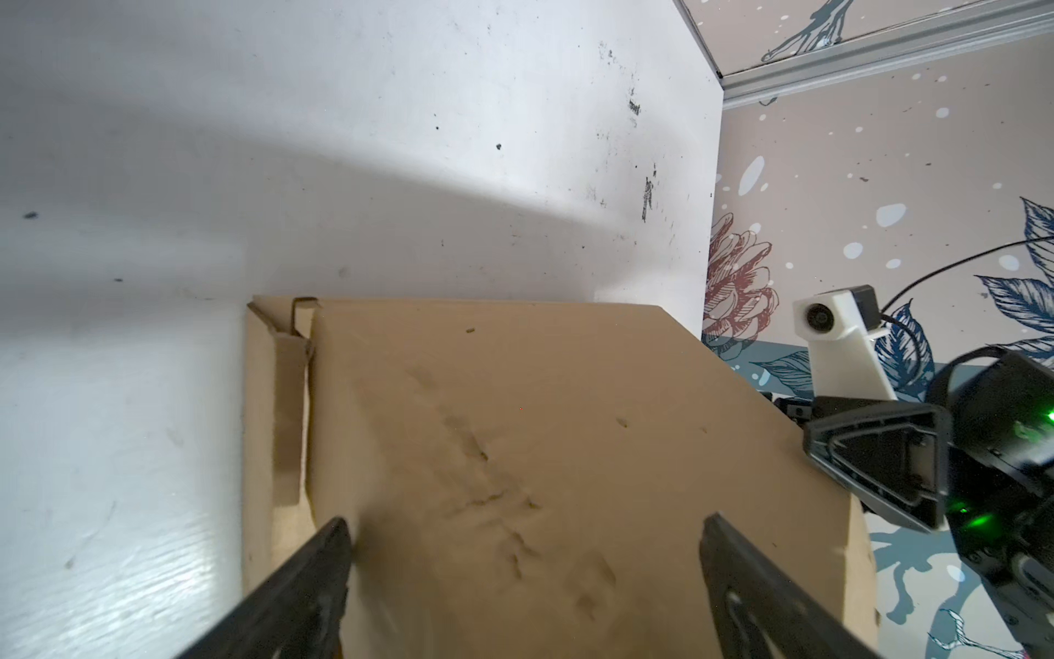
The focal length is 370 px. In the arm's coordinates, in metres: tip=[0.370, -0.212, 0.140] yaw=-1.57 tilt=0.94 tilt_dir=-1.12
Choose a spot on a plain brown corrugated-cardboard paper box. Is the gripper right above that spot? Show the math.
Plain brown corrugated-cardboard paper box: at (528, 445)
Going straight down, the gripper lands at: (502, 525)
Gap right in the image ≈ 0.024 m
Gap up in the image ≈ 0.010 m
Image right, in the arm's axes = (cos(yaw), sin(yaw)) = (cos(-1.57), sin(-1.57)) = (0.001, -1.000)
Image up, in the arm's axes = (-sin(yaw), cos(yaw)) = (1.000, 0.001)
Move = gap right · image right + gap up · image up = 0.024 · (0.001, -1.000) + 0.010 · (1.000, 0.001) = (0.010, -0.024) m
Goal = tip + move = (0.370, -0.212) + (0.010, -0.024) = (0.380, -0.236) m
Length of the move = √(0.010² + (-0.024)²) = 0.026 m
Lined up (within 0.02 m)? 0.026 ≥ 0.02, so no
